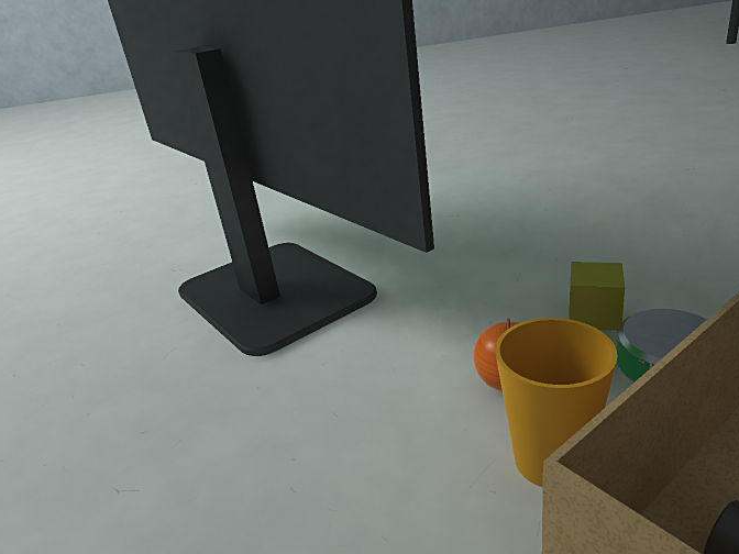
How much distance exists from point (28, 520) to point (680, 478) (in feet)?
1.54

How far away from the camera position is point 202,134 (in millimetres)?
597

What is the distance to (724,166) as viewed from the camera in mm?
868

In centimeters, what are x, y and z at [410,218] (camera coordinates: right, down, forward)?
(3.0, -4.2, 40.7)

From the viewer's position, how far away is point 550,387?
1.107ft

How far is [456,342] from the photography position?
22.04 inches

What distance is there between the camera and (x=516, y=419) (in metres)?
0.38

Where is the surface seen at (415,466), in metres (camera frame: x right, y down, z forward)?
(0.034, 0.142, 0.429)

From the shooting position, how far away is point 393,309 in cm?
63.0

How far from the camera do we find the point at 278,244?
80.3cm

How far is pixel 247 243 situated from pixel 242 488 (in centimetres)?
27.4

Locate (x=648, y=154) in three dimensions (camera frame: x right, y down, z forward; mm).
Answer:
(478, -210, 960)

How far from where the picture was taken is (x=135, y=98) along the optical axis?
2.21 m

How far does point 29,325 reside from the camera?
28.00 inches
